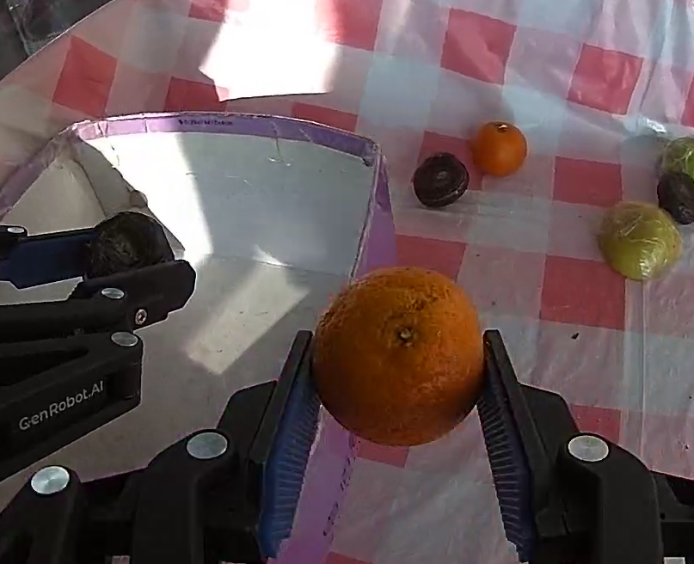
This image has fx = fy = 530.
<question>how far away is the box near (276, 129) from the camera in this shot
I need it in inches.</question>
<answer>11.7</answer>
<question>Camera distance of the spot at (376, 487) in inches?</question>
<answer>10.6</answer>
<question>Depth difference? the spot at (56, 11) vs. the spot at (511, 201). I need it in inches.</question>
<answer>48.6</answer>
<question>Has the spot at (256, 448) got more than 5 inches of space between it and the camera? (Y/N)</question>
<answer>N.</answer>
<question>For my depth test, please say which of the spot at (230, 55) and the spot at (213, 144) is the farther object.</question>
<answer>spot at (230, 55)</answer>
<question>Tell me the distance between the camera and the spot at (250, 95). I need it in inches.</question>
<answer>17.0</answer>
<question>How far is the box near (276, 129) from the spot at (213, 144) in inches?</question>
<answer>1.9</answer>
